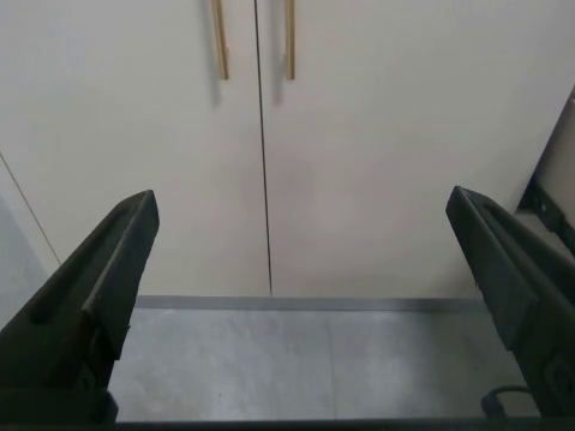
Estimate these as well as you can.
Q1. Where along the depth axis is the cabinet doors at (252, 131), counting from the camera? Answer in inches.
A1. 22.0 inches

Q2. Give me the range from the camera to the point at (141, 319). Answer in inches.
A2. 34.4 inches

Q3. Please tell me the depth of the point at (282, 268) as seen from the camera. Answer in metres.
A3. 0.748 metres

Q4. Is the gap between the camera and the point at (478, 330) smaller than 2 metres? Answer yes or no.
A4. yes

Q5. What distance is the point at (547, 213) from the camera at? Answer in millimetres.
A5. 595 millimetres

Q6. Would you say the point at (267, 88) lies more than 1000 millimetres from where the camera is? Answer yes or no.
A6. no

